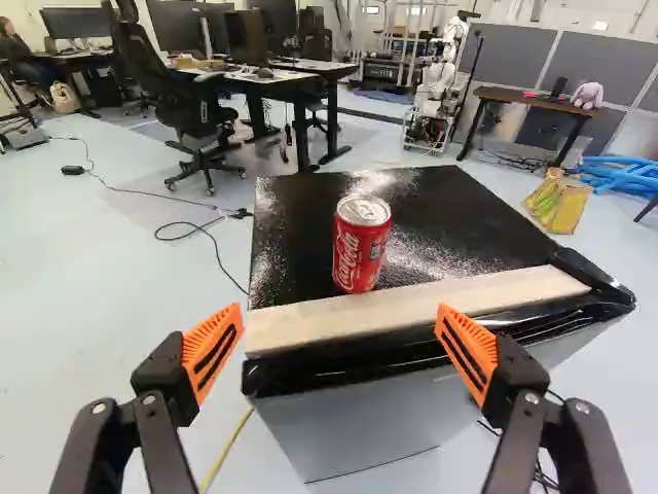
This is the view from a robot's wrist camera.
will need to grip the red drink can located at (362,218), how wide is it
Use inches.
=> 2.2 inches
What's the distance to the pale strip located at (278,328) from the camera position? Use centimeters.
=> 26.8 centimeters
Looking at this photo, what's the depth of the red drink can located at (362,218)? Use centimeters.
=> 24.3 centimeters
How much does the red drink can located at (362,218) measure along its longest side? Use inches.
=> 4.6 inches
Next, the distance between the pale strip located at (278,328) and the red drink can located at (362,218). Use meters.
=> 0.149 meters
